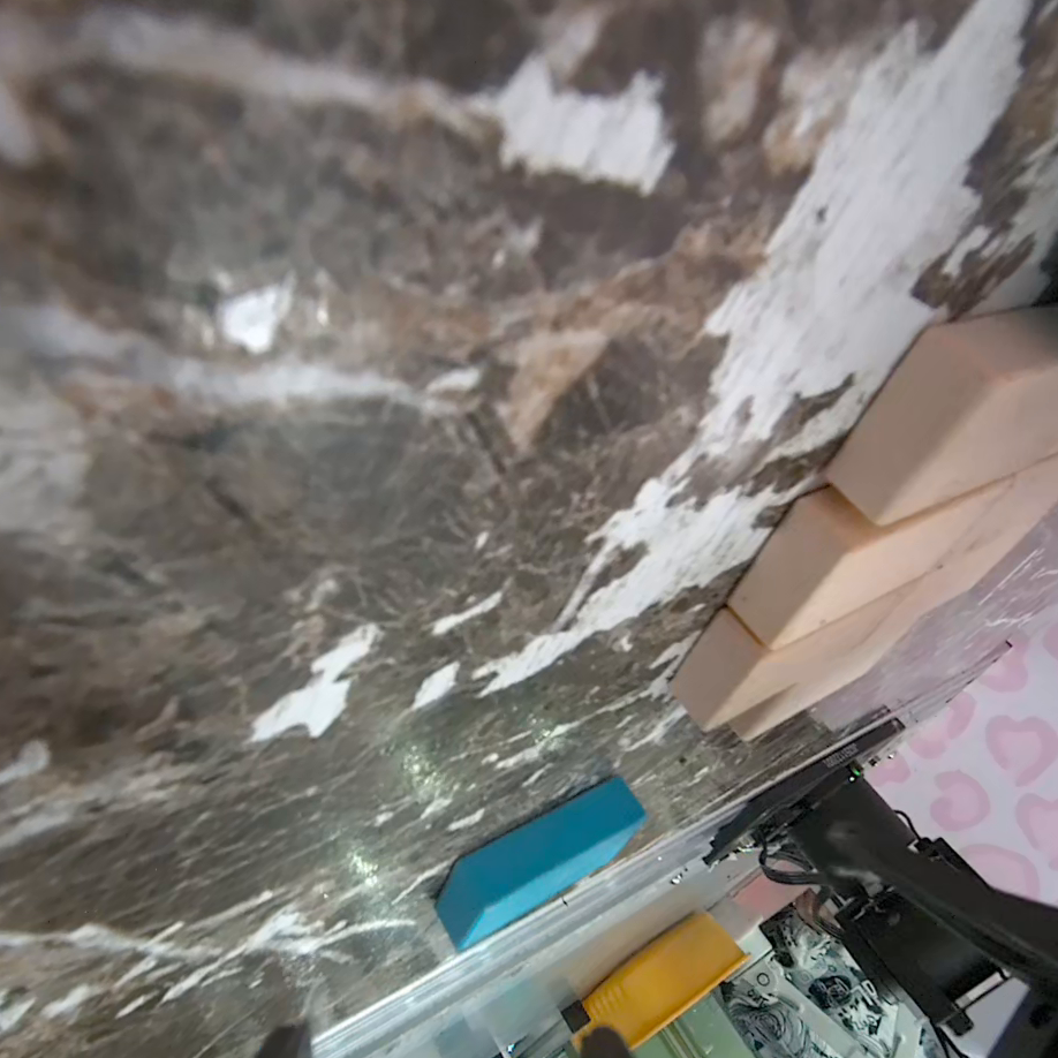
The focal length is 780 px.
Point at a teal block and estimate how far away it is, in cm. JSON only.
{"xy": [575, 839], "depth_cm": 21.9}
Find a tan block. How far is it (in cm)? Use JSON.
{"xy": [990, 397], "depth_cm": 12.2}
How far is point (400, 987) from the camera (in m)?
0.295
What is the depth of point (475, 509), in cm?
9.3
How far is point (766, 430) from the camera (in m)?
0.121
